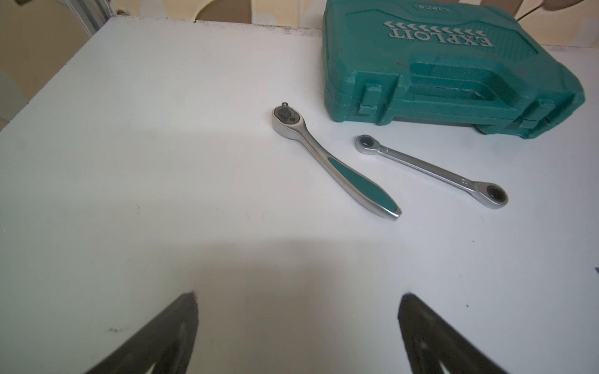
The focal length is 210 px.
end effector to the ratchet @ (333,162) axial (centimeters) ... 11.9
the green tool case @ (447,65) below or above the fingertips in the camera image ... above
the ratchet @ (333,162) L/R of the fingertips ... right
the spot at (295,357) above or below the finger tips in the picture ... below
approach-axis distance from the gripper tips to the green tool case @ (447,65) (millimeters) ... 179
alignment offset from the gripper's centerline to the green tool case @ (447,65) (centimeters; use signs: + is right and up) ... [15.1, 9.5]
